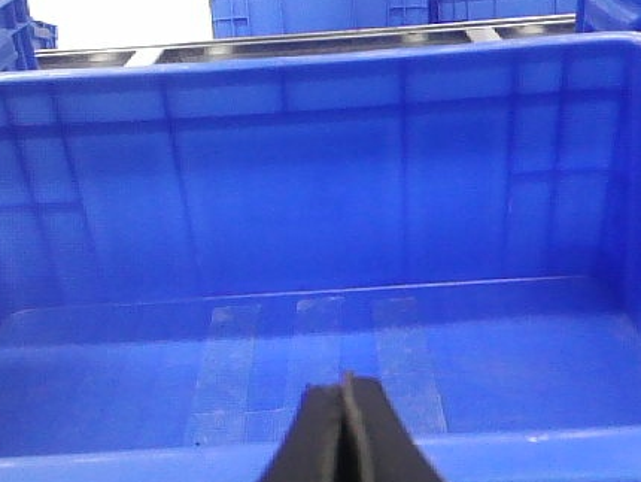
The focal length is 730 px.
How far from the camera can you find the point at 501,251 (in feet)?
1.57

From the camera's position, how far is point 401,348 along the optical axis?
0.44 m

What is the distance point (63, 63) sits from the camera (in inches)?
42.90

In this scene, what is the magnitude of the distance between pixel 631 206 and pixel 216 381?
0.26m

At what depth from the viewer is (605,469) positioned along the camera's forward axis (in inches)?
5.76

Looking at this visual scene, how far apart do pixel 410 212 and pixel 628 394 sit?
0.16 metres

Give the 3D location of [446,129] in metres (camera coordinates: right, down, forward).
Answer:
(0.075, -0.067, 0.437)

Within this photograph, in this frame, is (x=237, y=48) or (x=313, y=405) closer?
(x=313, y=405)

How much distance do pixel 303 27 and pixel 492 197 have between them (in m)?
1.09

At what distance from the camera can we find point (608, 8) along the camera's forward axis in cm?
60.1

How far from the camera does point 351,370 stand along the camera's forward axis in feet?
1.39

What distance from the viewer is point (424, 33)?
1086mm

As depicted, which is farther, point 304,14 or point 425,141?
point 304,14

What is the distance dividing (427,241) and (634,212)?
124 millimetres

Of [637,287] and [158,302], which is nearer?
[637,287]

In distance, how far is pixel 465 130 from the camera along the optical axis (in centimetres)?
43.8

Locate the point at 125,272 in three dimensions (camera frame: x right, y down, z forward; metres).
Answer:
(-0.128, 0.021, 0.486)

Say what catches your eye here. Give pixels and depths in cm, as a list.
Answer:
- empty blue crate [81,476]: 15.3 cm
